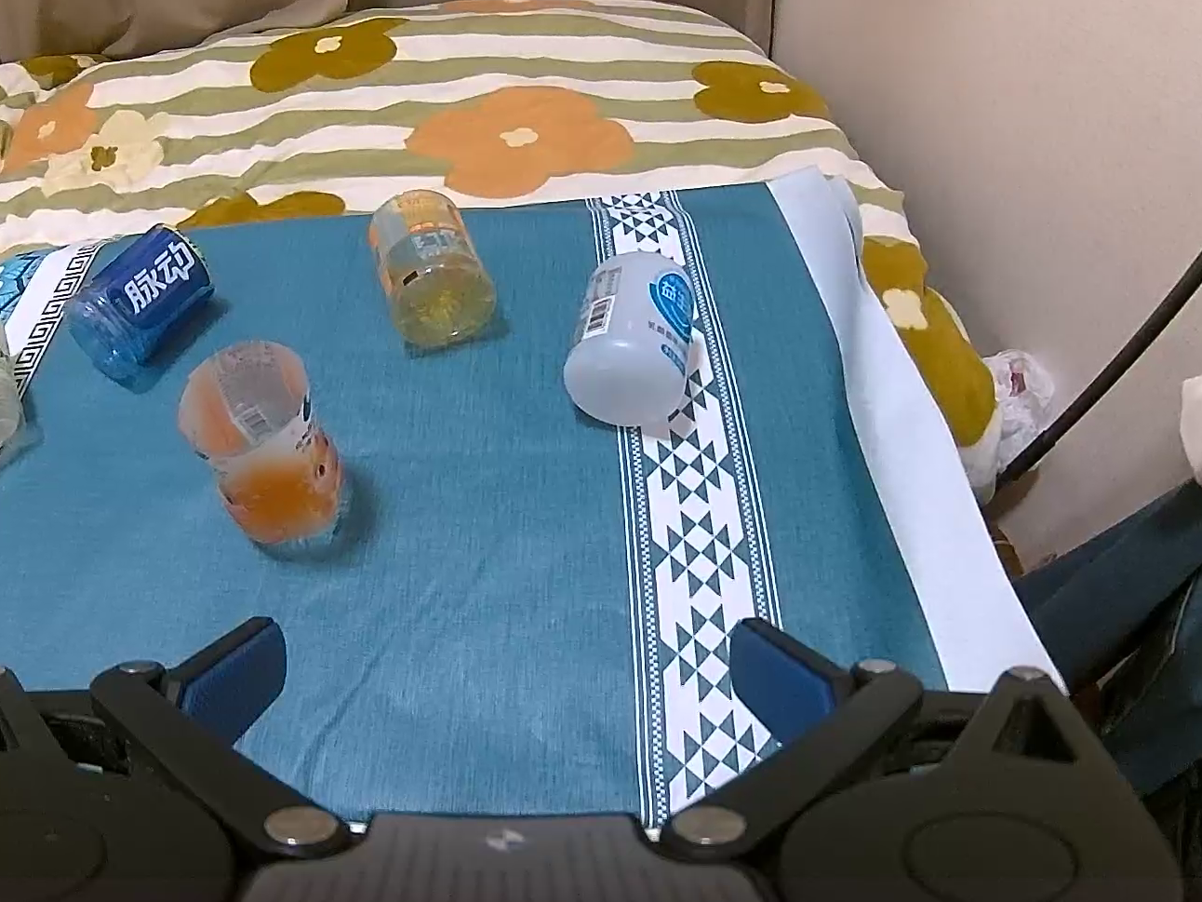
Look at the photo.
If image x increased to the left instead, would the x of the yellow cup at 433,270 minus the x of the white cup at 633,340 be positive or negative?
A) positive
B) negative
A)
Looking from the camera, where would a wedge on the yellow cup at 433,270 stop it from drifting sideways into the blue cup at 144,302, left or right?
A) left
B) right
A)
To bring the blue cup at 144,302 to the middle of the view, should the viewport pan right or left?
A) left
B) right
A)
